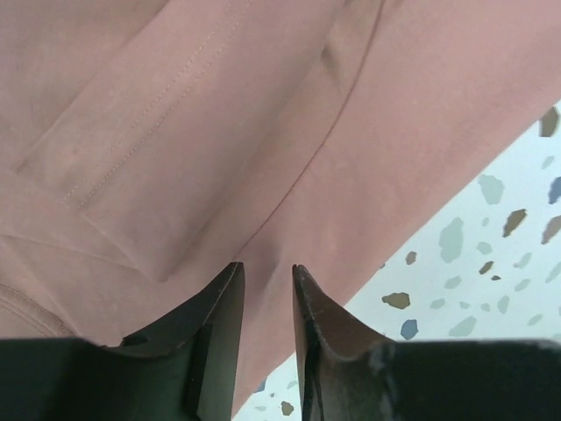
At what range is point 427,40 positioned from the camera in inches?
5.88

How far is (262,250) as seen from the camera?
170mm

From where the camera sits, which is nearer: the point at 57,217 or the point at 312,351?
the point at 312,351

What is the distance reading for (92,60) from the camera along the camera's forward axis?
13.2 cm

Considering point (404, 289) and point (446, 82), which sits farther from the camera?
point (404, 289)

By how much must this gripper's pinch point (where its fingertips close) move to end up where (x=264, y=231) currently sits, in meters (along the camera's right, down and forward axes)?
(-0.002, -0.016, 0.018)

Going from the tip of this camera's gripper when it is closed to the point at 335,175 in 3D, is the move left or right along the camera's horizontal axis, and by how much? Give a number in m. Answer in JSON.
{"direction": "right", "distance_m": 0.031}

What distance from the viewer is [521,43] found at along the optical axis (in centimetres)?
15.9

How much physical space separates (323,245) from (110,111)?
11.4cm

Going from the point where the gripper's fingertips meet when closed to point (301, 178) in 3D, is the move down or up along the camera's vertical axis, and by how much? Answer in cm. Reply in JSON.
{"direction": "up", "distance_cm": 4.1}

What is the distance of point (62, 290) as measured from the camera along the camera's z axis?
0.16 m

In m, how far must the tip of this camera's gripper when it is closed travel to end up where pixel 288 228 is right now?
0.03

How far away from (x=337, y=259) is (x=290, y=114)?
7.7 centimetres

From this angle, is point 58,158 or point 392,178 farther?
point 392,178

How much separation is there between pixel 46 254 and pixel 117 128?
0.07 metres

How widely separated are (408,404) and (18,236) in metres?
0.17

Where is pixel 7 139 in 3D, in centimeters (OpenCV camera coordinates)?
(-11.0, -2.9, 13.3)

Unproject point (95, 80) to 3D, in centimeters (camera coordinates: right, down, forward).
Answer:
(-7.6, -5.3, 13.6)

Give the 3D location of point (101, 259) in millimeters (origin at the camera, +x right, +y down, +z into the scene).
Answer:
(-86, 21, 158)

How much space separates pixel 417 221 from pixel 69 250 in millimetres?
170

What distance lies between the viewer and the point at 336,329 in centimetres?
7.9

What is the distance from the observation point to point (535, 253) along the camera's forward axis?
21.2cm

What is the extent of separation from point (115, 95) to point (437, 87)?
143 mm

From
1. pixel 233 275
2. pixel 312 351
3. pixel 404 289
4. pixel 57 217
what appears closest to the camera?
pixel 312 351

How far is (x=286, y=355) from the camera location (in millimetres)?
194

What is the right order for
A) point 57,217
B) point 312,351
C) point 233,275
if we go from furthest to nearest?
point 57,217 > point 233,275 > point 312,351

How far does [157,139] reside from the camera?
5.92 inches
